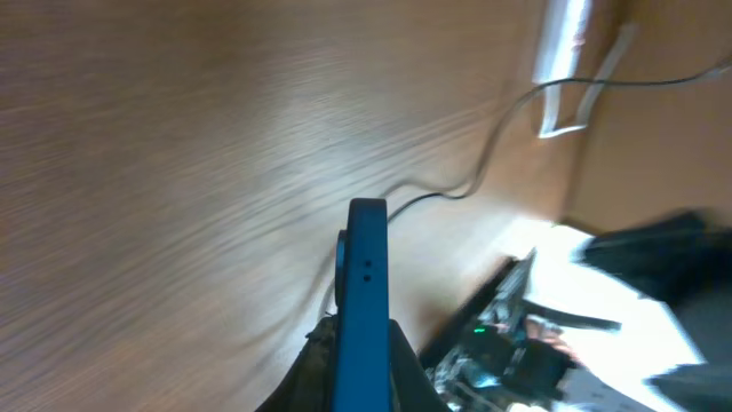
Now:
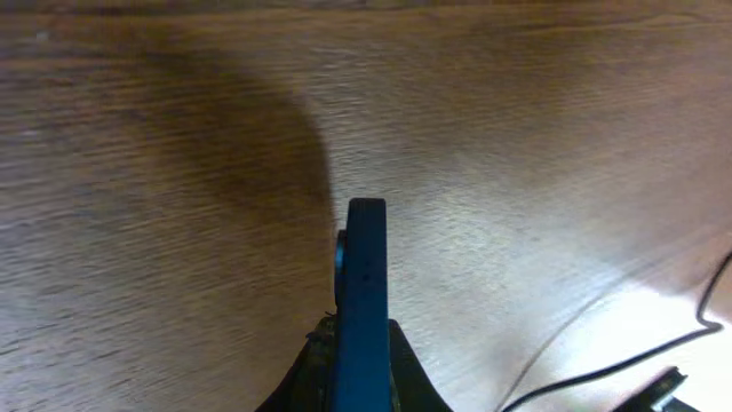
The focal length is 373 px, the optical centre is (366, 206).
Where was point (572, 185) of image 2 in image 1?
[303, 64]
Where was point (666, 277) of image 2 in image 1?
[447, 160]
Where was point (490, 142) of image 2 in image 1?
[209, 22]
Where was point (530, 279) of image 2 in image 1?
[303, 144]
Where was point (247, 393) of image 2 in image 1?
[70, 218]
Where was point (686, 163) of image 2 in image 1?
[404, 57]
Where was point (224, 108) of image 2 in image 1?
out of view
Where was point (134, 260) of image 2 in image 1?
out of view
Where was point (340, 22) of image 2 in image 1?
out of view
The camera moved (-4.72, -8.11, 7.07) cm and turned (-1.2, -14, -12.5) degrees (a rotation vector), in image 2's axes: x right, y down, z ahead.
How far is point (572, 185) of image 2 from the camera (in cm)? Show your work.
Same point in image 1: (303, 64)
Lens distortion: small
Corrected for the turn = (303, 64) rotated by (1.2, 14, 12.5) degrees = (427, 55)
Parallax in x = 427 - 572 = -145 px
Pixels from centre = 427 - 366 = 61 px
Depth = (focal length * move right - pixels from centre * move ahead) / parallax = (373 * (-4.72) - 61 * 7.07) / (-145) = (-1760.56 - 431.27) / (-145) = -2191.83 / (-145) = 15.1 cm
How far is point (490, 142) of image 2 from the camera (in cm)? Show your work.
Same point in image 1: (209, 22)
Lens distortion: small
Corrected for the turn = (209, 22) rotated by (1.2, 14, 12.5) degrees = (348, 4)
Parallax in x = 348 - 490 = -142 px
Pixels from centre = 348 - 366 = -18 px
Depth = (focal length * move right - pixels from centre * move ahead) / parallax = (373 * (-4.72) - (-18) * 7.07) / (-142) = (-1760.56 - (-127.26)) / (-142) = -1633.3 / (-142) = 11.5 cm
